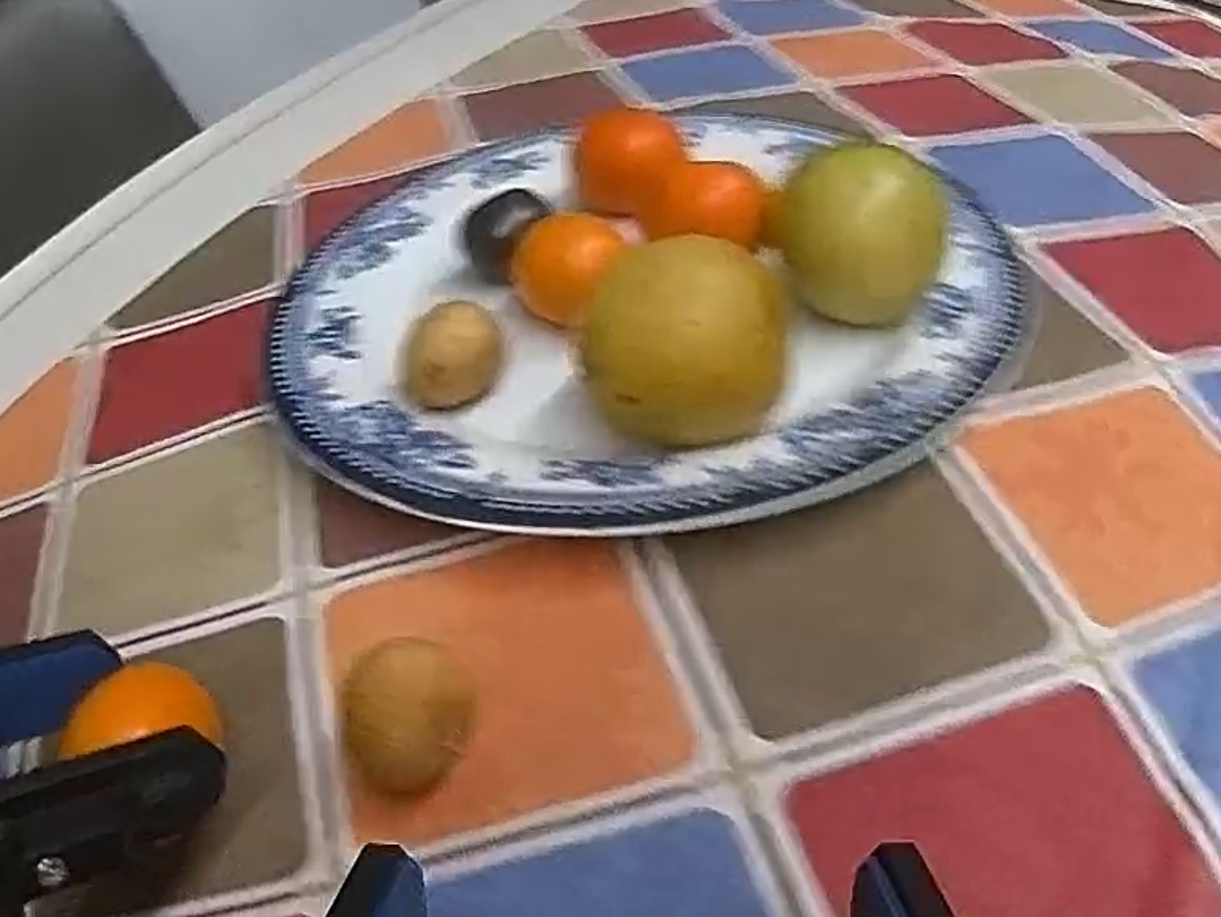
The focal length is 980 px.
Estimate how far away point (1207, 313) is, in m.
0.25
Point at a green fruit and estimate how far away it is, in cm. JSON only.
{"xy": [688, 318], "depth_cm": 19.9}
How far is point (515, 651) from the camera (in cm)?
19.9
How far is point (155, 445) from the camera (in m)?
0.26
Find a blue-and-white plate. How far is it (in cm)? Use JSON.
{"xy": [530, 461], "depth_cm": 22.2}
